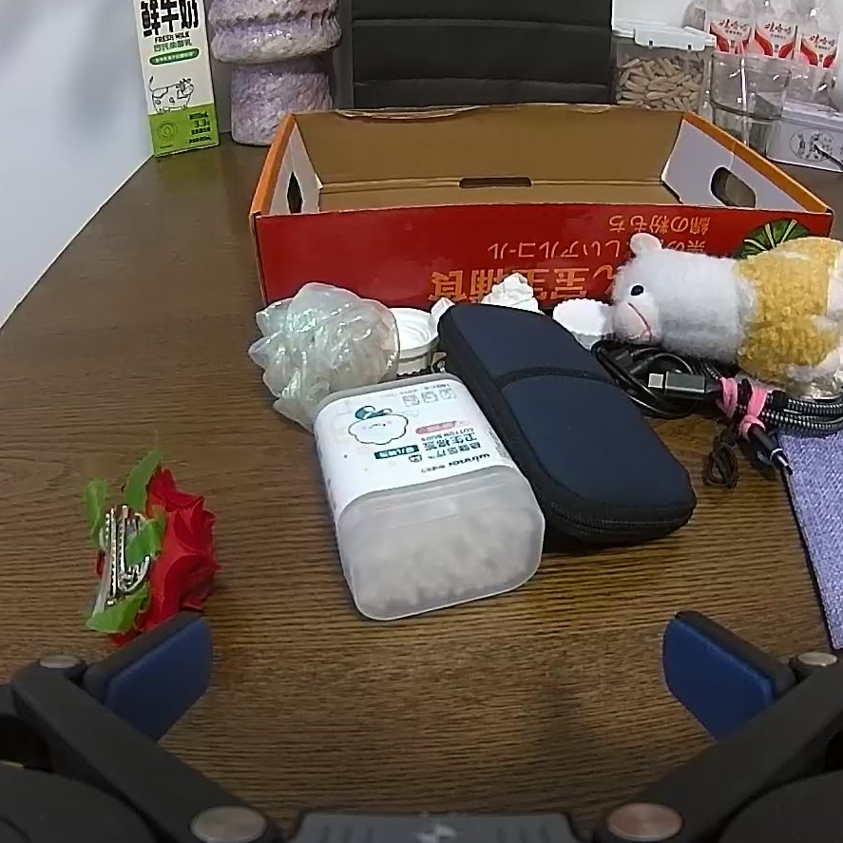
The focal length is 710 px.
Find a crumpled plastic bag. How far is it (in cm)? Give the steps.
Position in the image: (322, 350)
Endpoints: (264, 383), (387, 308)
Size in pixels = √((387 - 264)² + (383 - 308)²) = 144 px
Real size ≈ 6.3 cm
Distance from the camera = focal length × real size / size in pixels = 710 × 6.3 / 144 = 31.1 cm
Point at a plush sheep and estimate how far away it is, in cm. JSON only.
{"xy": [740, 307], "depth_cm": 30.0}
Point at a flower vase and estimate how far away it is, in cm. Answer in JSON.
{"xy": [275, 46], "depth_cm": 59.5}
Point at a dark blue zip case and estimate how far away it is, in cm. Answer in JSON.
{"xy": [560, 426], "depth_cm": 26.2}
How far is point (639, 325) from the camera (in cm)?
32.9
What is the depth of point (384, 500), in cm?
22.4
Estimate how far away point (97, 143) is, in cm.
75.8
